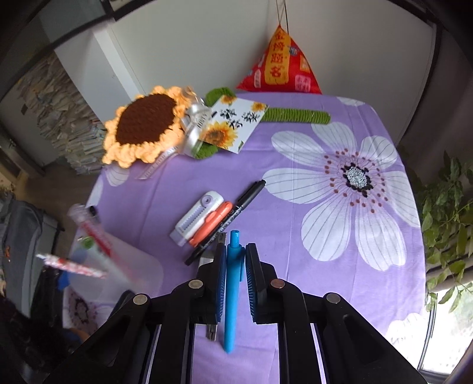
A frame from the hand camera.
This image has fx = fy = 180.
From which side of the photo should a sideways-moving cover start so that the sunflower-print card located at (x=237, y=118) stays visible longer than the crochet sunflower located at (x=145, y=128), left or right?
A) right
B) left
B)
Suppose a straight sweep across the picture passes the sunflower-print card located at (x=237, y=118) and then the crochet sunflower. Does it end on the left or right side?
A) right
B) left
B)
